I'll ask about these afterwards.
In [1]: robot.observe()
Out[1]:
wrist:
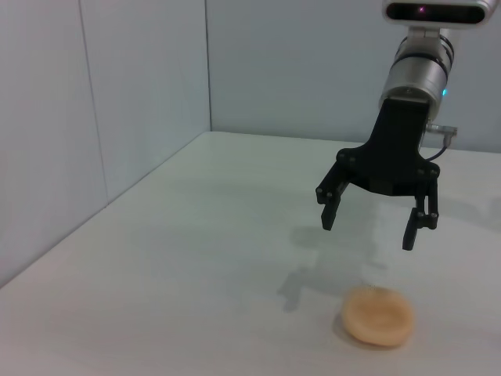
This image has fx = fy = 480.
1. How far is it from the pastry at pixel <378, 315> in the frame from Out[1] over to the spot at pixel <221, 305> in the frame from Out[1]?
150 mm
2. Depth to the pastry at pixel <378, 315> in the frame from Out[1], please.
416 mm
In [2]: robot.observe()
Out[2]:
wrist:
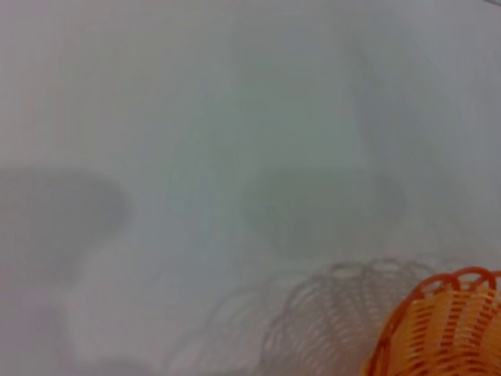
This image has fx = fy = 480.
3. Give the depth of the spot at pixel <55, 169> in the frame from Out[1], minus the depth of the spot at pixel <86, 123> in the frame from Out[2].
332 mm
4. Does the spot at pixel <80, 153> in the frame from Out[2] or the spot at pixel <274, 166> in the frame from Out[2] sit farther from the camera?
the spot at pixel <274, 166> in the frame from Out[2]
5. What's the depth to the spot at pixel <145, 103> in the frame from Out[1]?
725 mm
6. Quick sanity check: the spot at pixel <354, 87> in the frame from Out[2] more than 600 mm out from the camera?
no
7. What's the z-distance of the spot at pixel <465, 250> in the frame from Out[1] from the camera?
567 mm
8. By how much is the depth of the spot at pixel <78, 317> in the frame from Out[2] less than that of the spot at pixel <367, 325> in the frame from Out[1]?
217 mm
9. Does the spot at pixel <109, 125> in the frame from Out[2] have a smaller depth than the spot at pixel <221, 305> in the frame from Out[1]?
yes
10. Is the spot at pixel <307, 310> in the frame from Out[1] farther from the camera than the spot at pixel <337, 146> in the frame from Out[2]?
yes
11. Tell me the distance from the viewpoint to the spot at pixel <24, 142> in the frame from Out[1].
502 mm
